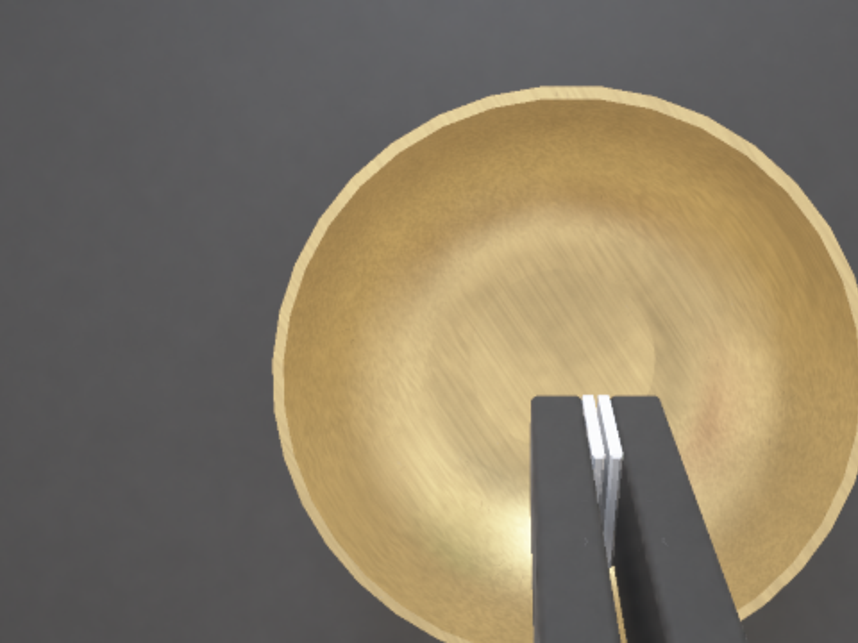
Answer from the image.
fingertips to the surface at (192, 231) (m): 0.179
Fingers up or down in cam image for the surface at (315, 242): up
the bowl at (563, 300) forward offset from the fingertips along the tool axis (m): 0.106
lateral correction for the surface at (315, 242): left
